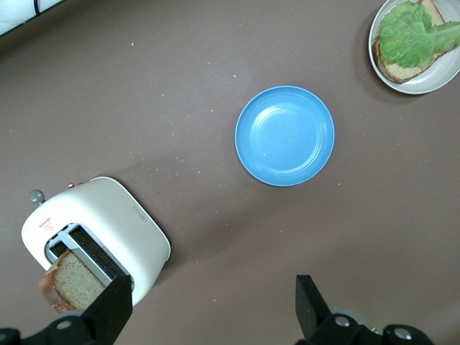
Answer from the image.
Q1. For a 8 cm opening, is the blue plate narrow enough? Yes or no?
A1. No

